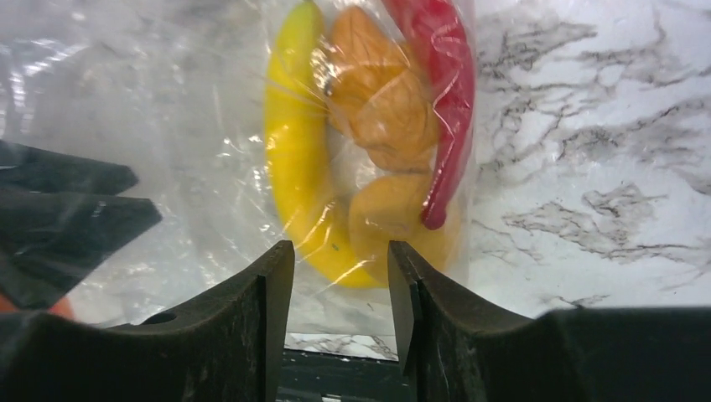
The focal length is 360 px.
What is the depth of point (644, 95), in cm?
16.5
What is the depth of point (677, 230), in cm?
18.3
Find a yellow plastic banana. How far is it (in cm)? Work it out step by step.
Position in the image: (312, 215)
Edges: (280, 29), (337, 283)
Span in the image = sqrt((337 - 280)^2 + (283 - 29)^2) = 260 px
Actual span: about 13.5 cm
Distance from the camera = focal length * actual span / span in the image = 360 * 13.5 / 260 = 18.7 cm
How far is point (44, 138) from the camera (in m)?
0.287
